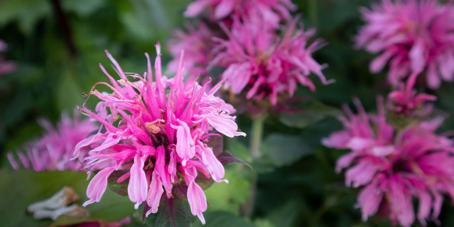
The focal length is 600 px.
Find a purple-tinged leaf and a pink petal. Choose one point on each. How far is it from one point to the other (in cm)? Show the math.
Purple-tinged leaf: at (230, 159), depth ≈ 22.5 cm
Pink petal: at (195, 195), depth ≈ 20.9 cm
Offset across the image ≈ 1.7 cm
Depth offset = 22.5 - 20.9 = 1.6 cm
Distance = √(offset across the image² + depth offset²) = √(1.7² + 1.6²) = 2.3 cm
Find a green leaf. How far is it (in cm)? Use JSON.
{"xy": [308, 115], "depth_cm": 30.1}
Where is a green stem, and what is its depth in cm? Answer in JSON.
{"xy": [257, 135], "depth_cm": 31.8}
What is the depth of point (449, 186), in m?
0.303
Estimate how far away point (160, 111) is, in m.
0.228
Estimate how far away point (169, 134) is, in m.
0.224
